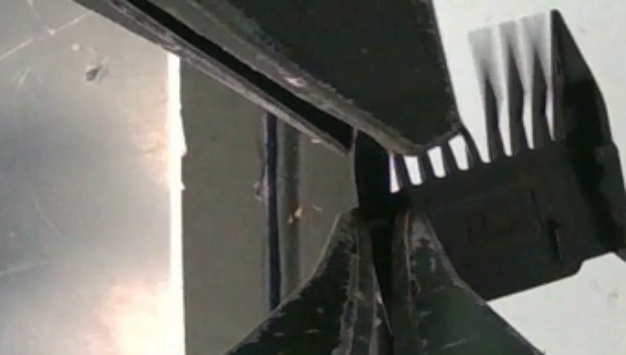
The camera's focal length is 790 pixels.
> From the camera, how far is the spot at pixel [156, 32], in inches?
It's about 4.9 inches away.
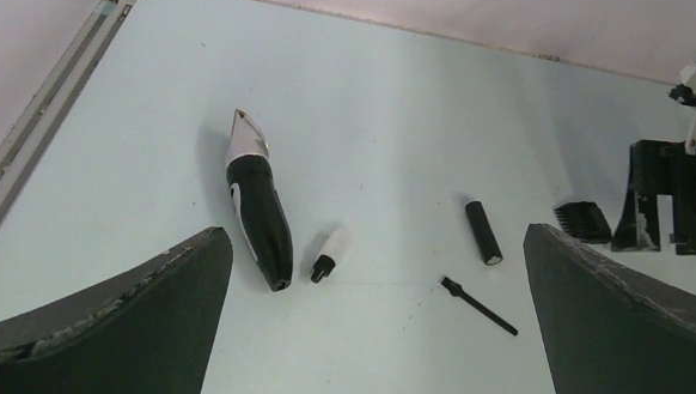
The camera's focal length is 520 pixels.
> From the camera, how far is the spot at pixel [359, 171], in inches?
It's about 21.2 inches away.
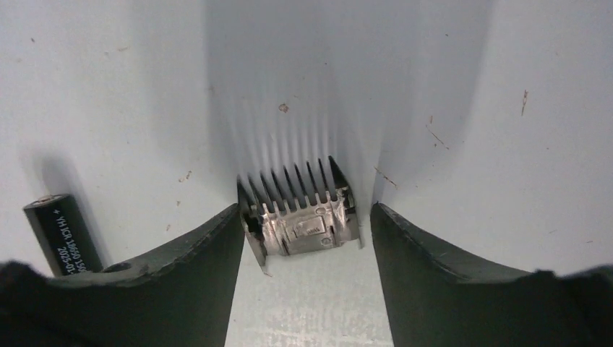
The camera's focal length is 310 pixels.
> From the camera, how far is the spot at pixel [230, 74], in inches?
It's about 5.3 inches away.
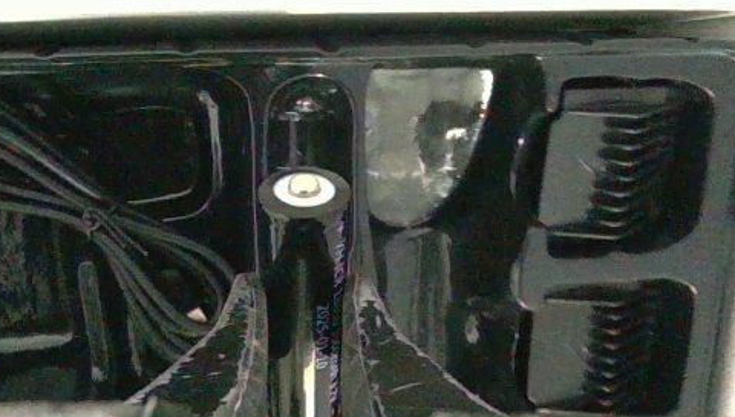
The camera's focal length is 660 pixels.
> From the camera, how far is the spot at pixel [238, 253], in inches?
It's about 7.4 inches away.
